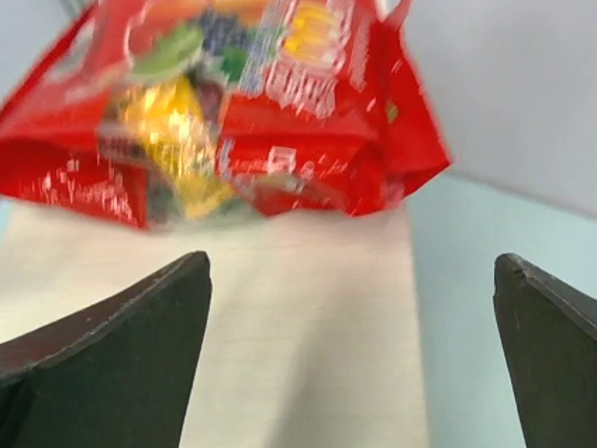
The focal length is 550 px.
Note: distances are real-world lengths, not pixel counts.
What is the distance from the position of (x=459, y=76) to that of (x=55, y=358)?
1.841ft

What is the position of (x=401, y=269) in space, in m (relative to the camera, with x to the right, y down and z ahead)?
(0.044, 0.019, 0.231)

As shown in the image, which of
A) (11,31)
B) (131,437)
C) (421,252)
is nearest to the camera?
(131,437)

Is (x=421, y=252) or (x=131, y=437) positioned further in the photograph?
(x=421, y=252)

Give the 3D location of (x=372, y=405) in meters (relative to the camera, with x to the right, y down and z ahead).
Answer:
(0.027, 0.065, 0.200)

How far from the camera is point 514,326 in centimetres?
12.7

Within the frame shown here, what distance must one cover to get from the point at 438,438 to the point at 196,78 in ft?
1.397

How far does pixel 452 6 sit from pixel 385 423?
441 millimetres

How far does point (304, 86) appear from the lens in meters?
0.220

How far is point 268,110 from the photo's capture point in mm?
211

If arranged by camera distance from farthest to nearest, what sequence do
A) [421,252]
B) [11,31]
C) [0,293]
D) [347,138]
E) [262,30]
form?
[11,31]
[421,252]
[0,293]
[262,30]
[347,138]

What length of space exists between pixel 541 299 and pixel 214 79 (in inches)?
6.17

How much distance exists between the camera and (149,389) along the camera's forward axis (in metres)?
0.110

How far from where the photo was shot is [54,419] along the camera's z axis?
0.077 m

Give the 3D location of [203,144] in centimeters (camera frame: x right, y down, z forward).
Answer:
(-3.5, -3.0, 20.7)

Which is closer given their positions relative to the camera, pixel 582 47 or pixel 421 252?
pixel 582 47

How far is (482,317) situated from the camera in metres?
0.574

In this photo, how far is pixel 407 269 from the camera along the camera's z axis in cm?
23.1

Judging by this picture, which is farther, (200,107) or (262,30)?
(262,30)

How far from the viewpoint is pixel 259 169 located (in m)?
0.201

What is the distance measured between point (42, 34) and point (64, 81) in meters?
0.666

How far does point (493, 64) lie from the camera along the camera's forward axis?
0.537 meters

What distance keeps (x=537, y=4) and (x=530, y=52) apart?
0.167 feet
